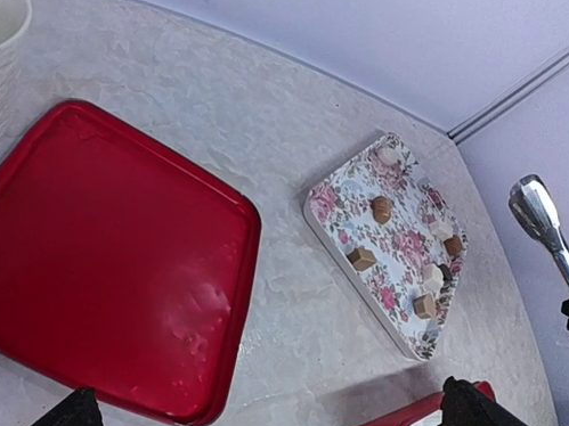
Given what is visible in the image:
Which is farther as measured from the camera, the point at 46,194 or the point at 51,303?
the point at 46,194

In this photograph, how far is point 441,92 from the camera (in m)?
0.75

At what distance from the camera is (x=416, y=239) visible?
1.639 ft

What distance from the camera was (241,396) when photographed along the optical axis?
25.0 cm

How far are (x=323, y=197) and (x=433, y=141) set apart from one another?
1.472ft

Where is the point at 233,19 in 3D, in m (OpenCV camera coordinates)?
(-0.065, -0.251, 0.480)

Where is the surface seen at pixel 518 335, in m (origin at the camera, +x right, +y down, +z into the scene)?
(0.420, 0.218, 0.617)

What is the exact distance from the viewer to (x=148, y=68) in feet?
1.12

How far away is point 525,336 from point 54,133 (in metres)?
0.78

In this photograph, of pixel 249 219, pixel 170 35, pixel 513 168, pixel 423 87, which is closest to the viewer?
pixel 249 219

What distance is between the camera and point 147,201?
27.6cm

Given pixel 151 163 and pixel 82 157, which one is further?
pixel 151 163

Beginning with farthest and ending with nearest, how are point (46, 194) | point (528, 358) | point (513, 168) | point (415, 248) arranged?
point (513, 168) > point (528, 358) > point (415, 248) > point (46, 194)

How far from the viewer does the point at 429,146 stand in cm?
72.6

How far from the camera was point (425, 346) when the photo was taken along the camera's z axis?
396 millimetres

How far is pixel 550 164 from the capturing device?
0.75 meters

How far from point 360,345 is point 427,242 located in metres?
0.22

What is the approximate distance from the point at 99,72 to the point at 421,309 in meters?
0.40

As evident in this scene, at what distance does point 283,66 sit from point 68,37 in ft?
0.93

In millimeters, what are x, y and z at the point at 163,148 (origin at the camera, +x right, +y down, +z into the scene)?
(-93, -50, 300)

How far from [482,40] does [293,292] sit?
1.983ft

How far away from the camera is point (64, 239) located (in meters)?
0.22

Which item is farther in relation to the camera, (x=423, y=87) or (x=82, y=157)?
(x=423, y=87)
